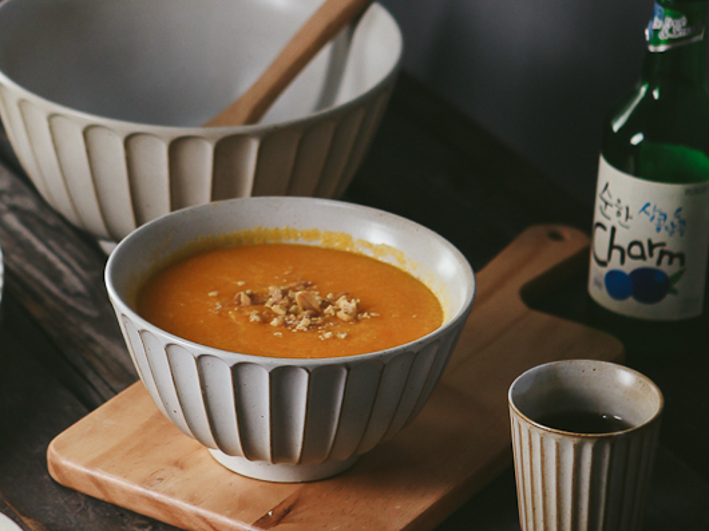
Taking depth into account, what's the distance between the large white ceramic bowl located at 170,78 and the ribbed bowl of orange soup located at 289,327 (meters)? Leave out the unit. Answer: 0.318
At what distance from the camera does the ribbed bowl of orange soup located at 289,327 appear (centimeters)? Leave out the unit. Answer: 84.8
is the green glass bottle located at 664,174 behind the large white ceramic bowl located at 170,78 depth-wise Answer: No
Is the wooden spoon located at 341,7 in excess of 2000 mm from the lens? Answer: No
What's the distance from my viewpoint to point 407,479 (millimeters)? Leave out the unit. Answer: 863
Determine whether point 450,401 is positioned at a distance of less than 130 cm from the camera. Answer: Yes
